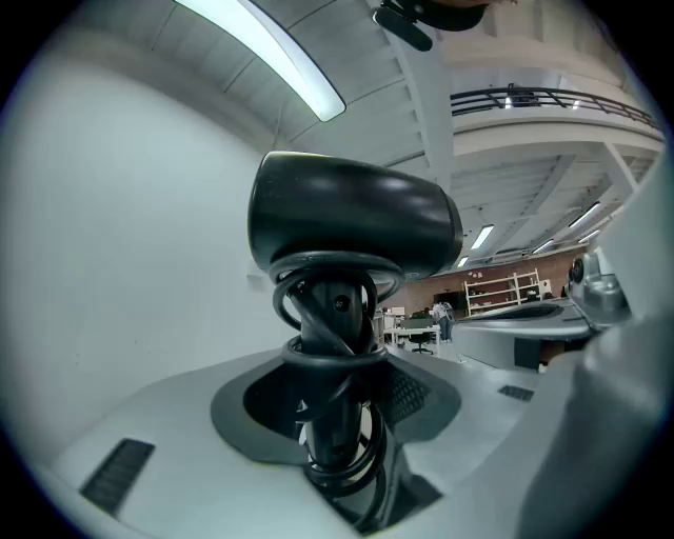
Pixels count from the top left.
How long would a straight line from the barrel at pixel (353,216) to the spot at (217,148) be in centimetres? Roughly 110.3 cm.
Find the depth of the barrel at pixel (353,216). In centimetres, please. The depth is 7.9 cm.
Which of the spot at (312,260) and the spot at (407,298) is the camera farther from? The spot at (407,298) is deeper.
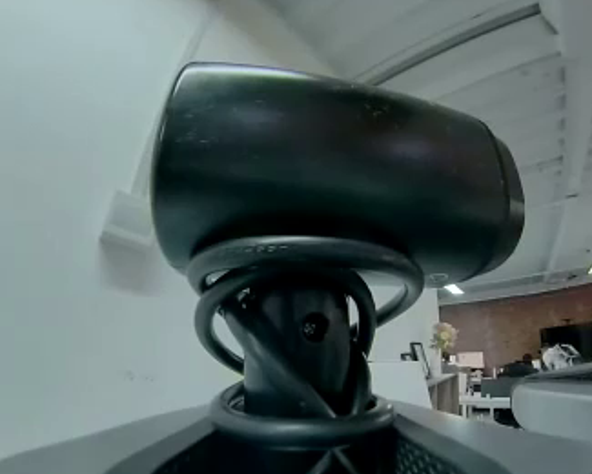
How long would a straight line from the spot at (423,90) to the hair dryer at pixel (332,186) be in centimetres? Roughly 158.2 cm.
Find the depth of the hair dryer at pixel (332,186). In centimetres, please. The depth is 8.3 cm.
Which of the spot at (423,90) and the spot at (179,139) is the camera farther from? The spot at (423,90) is deeper.
